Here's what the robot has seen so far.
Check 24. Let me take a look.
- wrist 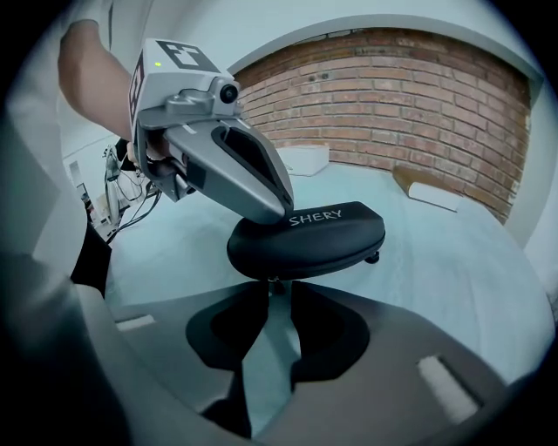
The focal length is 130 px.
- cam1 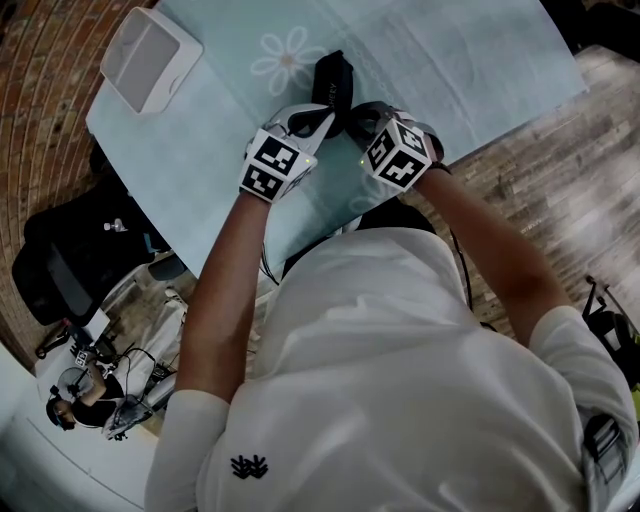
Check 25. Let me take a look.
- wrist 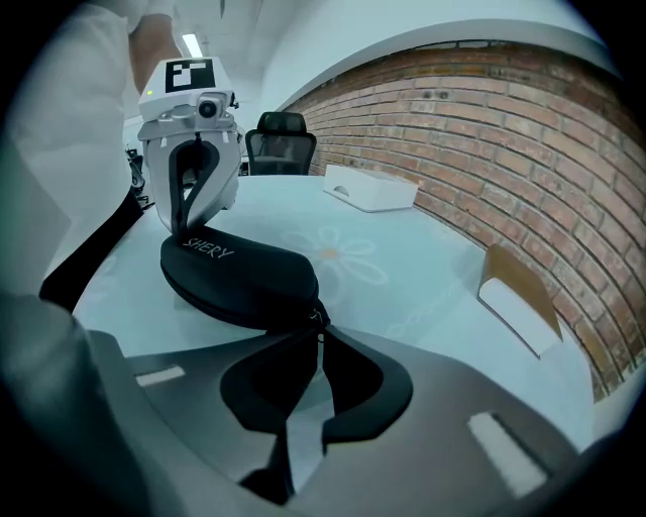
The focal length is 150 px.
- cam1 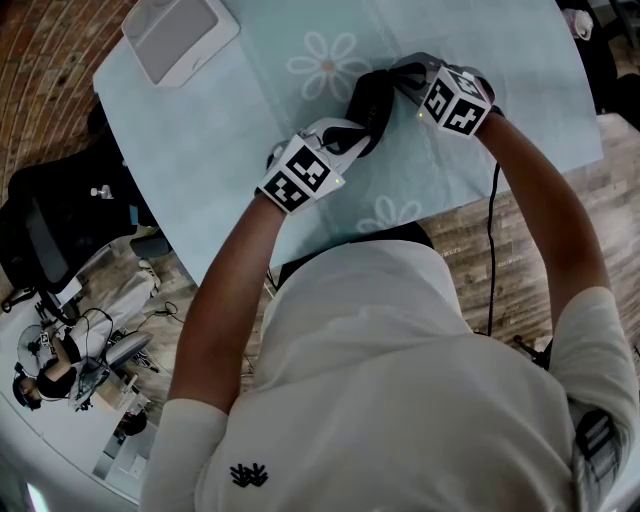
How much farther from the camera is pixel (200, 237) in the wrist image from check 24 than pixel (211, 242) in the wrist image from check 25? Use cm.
8.6 cm.
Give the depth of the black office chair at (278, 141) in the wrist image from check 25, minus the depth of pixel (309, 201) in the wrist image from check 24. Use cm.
66.8 cm.
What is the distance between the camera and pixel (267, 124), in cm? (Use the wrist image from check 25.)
84.4 cm.
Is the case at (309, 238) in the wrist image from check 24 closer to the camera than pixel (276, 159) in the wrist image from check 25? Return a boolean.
True
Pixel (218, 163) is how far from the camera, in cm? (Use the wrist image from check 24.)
7.8 cm.
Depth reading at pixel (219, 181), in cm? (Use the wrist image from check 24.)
8.1 cm.
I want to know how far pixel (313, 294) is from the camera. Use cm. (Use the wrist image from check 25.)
11.7 cm.
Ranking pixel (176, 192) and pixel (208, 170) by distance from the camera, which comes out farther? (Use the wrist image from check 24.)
Pixel (176, 192).
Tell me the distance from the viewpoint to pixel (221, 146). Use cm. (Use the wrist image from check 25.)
11.6 cm.
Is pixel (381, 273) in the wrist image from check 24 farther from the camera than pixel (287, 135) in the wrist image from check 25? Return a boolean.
False
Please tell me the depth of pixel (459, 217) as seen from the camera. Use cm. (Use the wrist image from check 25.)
41.6 cm.
